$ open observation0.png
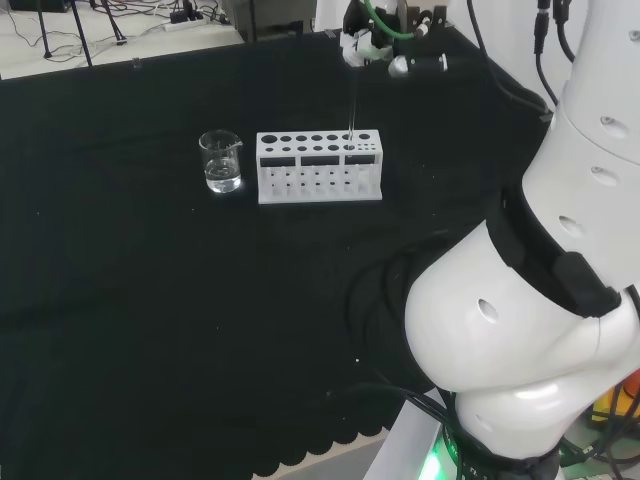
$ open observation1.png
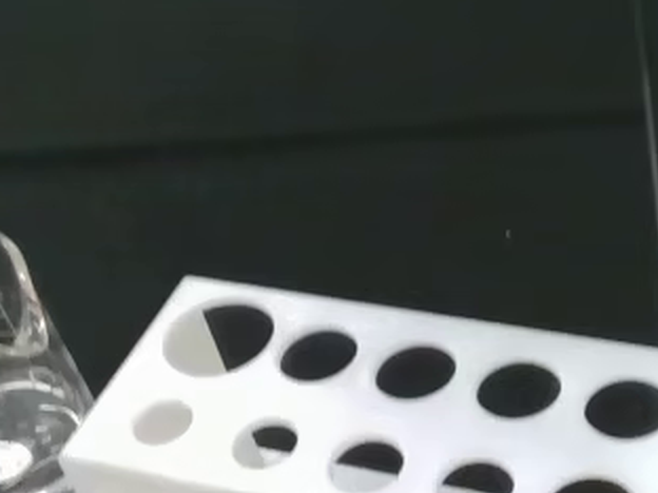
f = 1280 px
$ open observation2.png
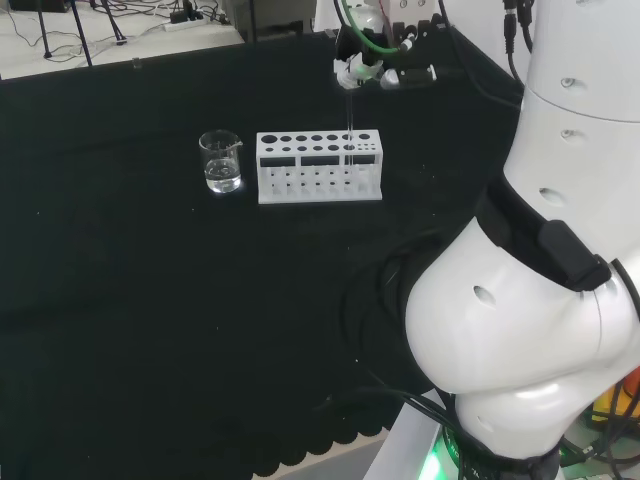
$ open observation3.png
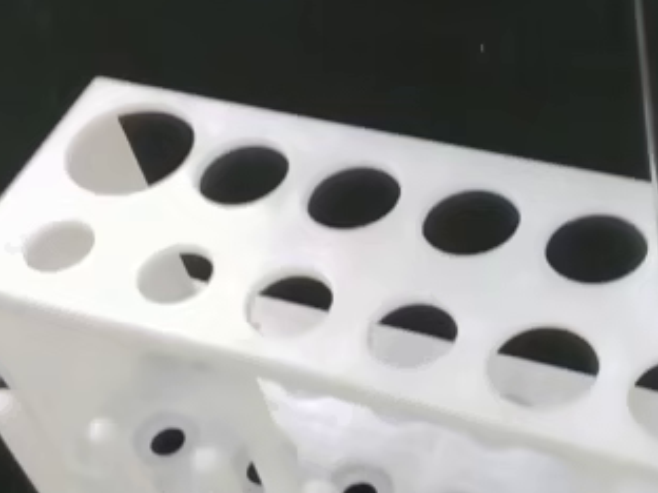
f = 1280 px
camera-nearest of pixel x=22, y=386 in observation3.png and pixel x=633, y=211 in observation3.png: Pixel x=633, y=211 in observation3.png
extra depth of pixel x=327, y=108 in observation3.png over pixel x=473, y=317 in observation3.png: 18.6 cm
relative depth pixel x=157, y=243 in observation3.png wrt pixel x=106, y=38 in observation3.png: -20.1 cm
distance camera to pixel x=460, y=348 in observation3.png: 25.9 cm
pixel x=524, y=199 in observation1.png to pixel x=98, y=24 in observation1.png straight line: 27.8 cm
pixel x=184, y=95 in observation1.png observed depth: 62.6 cm
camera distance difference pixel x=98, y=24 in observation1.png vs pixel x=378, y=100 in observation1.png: 9.9 cm
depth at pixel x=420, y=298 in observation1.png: 48.8 cm
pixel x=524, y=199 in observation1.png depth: 52.0 cm
